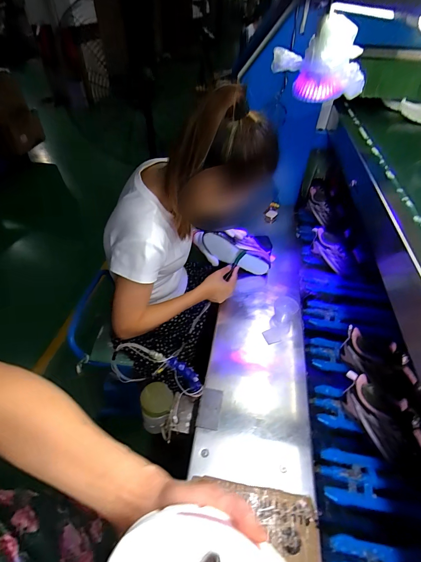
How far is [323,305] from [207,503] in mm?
700

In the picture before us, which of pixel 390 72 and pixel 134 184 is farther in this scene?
pixel 390 72

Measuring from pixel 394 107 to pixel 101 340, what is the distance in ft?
3.742

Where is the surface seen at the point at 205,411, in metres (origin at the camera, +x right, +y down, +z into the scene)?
(-0.011, 0.277, 0.618)

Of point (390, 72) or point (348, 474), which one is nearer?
point (348, 474)

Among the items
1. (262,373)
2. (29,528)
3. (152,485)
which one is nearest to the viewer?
(152,485)

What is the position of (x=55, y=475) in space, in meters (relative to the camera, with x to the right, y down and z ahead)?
(-0.152, 0.190, 0.285)

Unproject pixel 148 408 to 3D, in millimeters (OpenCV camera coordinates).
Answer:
(-135, 277, 632)

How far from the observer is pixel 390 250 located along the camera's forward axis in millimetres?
817

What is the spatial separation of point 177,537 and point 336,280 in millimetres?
827

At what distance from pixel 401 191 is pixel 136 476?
59.5 cm

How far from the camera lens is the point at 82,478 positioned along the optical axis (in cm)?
28.1

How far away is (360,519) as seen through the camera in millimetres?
660

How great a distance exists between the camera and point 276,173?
3.601ft

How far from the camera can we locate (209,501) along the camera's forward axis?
25.7cm

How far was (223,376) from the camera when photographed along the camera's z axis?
2.247ft

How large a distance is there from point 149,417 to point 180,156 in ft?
1.796

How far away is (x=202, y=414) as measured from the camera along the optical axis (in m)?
0.614

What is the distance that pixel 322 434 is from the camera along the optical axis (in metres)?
0.802

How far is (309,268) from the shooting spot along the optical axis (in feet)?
3.260

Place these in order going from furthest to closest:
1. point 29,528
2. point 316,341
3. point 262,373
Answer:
1. point 316,341
2. point 262,373
3. point 29,528

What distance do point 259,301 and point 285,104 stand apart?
1.920 feet

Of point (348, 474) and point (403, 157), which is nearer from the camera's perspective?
point (348, 474)
